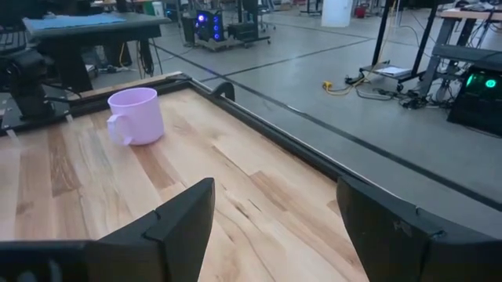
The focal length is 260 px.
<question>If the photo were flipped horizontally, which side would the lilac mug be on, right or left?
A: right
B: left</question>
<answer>A</answer>
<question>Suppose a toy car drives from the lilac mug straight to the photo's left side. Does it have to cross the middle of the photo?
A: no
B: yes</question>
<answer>A</answer>
